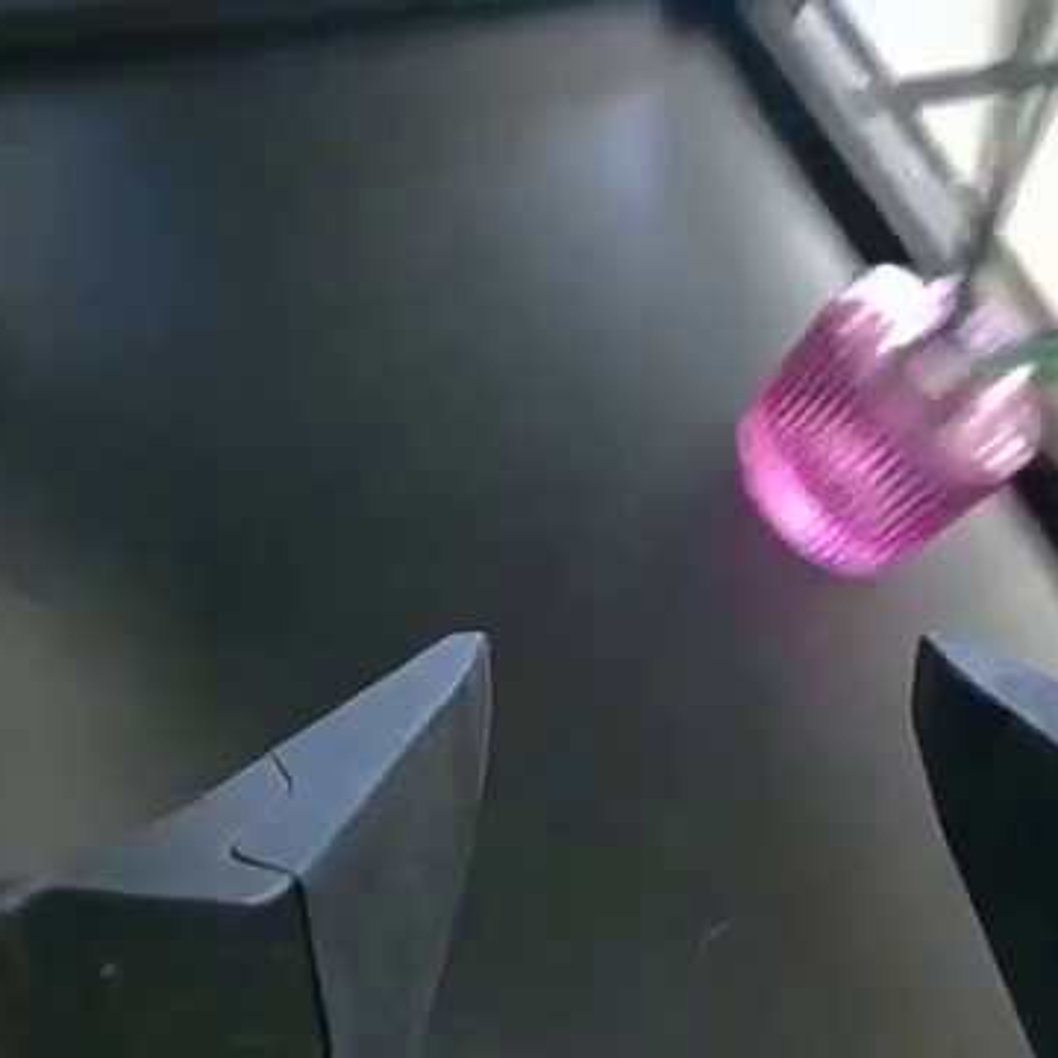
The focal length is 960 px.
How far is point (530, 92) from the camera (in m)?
0.338
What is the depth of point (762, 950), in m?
0.236
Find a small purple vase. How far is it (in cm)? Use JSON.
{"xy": [886, 430], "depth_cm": 24.3}
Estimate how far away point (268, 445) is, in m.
0.255
